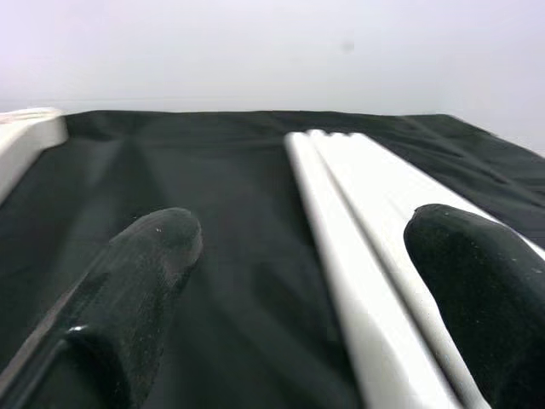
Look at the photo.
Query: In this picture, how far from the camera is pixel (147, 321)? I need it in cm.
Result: 7 cm
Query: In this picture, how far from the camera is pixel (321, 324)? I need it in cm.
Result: 21 cm
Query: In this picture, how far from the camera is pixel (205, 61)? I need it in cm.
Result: 46 cm
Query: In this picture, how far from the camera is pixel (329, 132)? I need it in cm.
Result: 50 cm
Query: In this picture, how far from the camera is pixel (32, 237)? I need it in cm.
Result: 27 cm
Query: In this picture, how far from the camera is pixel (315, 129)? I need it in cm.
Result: 51 cm
